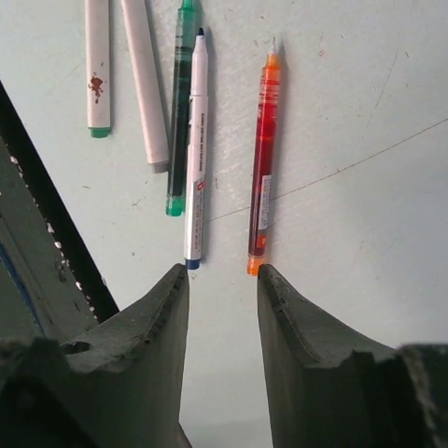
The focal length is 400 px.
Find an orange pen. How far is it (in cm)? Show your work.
Position in the image: (271, 72)
Endpoints: (254, 275), (273, 37)
Span in pixels = √((273 - 254)² + (275 - 37)²) = 239 px
True span ≈ 12.3 cm
Distance from the camera = focal length · true span / span in pixels = 400 · 12.3 / 239 = 20.6 cm
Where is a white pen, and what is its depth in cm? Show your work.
Position in the image: (199, 98)
Endpoints: (191, 269), (202, 28)
Span in pixels = √((202 - 191)² + (269 - 28)²) = 241 px
True span ≈ 13.1 cm
Distance from the camera = focal length · true span / span in pixels = 400 · 13.1 / 241 = 21.7 cm
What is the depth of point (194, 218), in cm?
23.1
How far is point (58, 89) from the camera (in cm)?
25.3
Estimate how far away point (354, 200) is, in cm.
20.1
